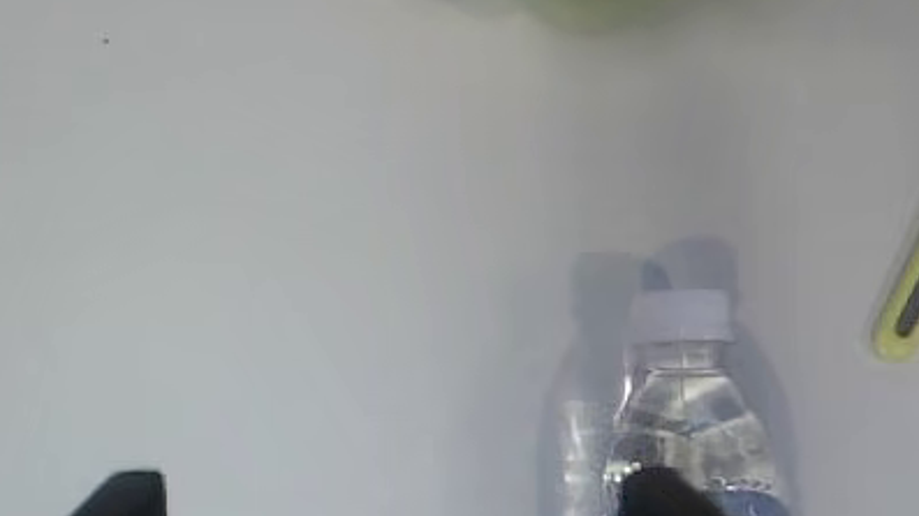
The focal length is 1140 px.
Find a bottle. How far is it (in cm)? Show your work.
Position in the image: (684, 417)
Opposite edges: (613, 421), (761, 425)
Span in pixels = √((761 - 613)² + (425 - 421)²) = 148 px
Actual span ≈ 5.1 cm
Depth = focal length × actual span / span in pixels = 1140 × 5.1 / 148 = 39.3 cm
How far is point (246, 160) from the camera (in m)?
0.42
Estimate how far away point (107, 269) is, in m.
0.42
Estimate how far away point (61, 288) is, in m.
0.42
